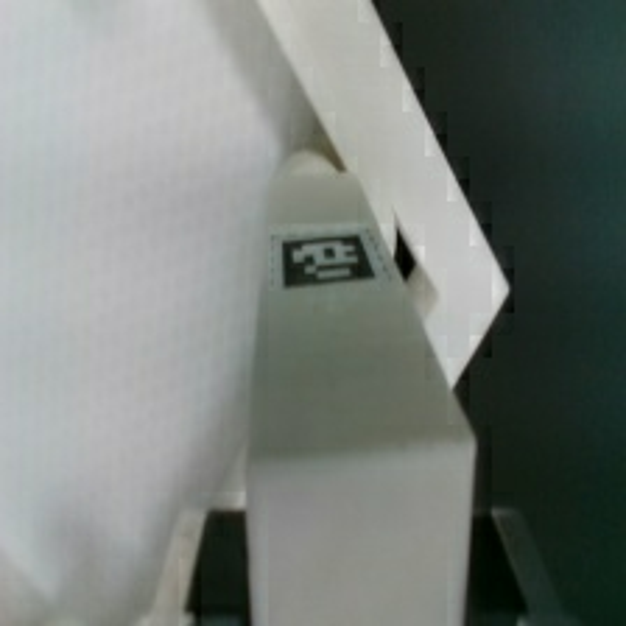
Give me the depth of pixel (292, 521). 6.1 centimeters
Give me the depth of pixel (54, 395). 18.3 centimeters
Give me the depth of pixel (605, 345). 20.6 centimeters
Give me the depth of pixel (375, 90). 14.9 centimeters
